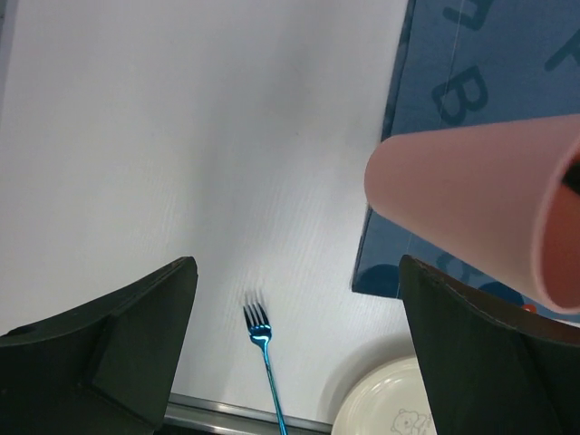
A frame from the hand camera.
The point at [364, 411] appears at a camera distance of 404 mm.
When the point at [129, 326] and the point at [372, 132] are compared by camera distance, the farther is the point at [372, 132].
The distance from the camera to the point at [198, 81] comes out to 330 mm.
The z-distance from the camera to the point at [140, 89] is 328 mm.
